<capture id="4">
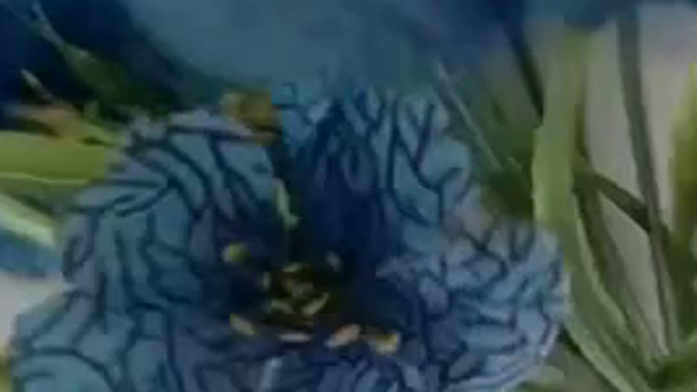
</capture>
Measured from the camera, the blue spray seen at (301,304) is 2.7 inches away.
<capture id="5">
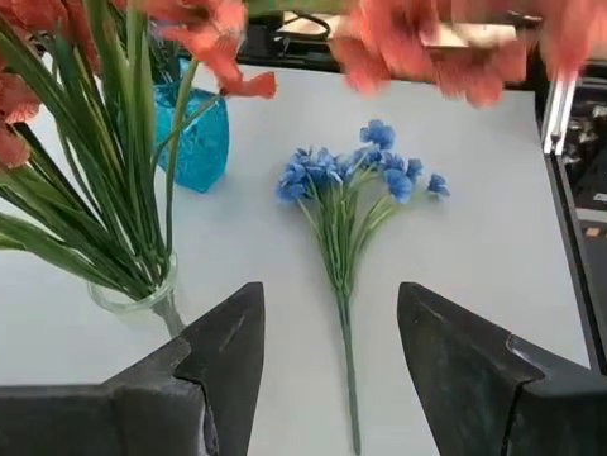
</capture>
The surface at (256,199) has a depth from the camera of 17.0 inches.
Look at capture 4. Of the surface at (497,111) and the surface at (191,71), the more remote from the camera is the surface at (497,111).
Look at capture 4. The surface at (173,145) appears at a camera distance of 2.7 inches.
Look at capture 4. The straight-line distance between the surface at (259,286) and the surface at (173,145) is 0.5 inches.
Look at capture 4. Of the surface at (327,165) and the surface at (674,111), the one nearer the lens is the surface at (327,165).
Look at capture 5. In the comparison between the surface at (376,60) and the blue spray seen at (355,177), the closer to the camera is the surface at (376,60).
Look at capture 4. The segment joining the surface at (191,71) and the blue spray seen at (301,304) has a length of 1.2 inches.
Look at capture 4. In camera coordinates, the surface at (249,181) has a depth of 2.7 inches.
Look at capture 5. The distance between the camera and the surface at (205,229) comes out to 16.0 inches.
